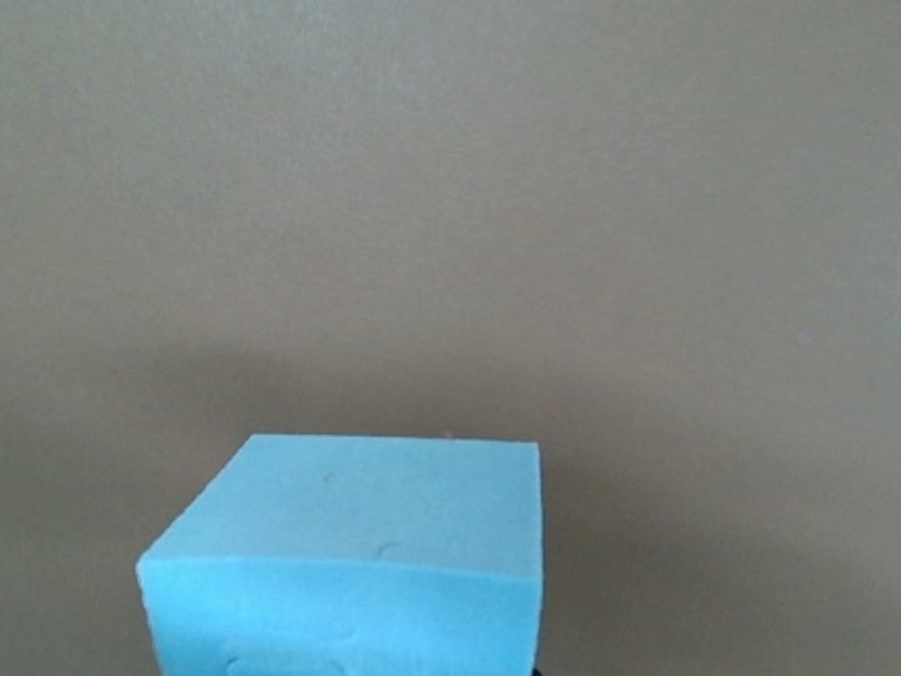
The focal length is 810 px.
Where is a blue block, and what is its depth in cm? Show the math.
Location: (342, 593)
Opposite edges: (157, 652), (529, 670)
Apparent size = sqrt((529 - 157)^2 + (670 - 652)^2) = 372 px
True size: about 6.0 cm
Distance = focal length * true size / apparent size = 810 * 6.0 / 372 = 13.1 cm
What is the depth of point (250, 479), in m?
0.151
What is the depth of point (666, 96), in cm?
22.4
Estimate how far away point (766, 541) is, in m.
0.259
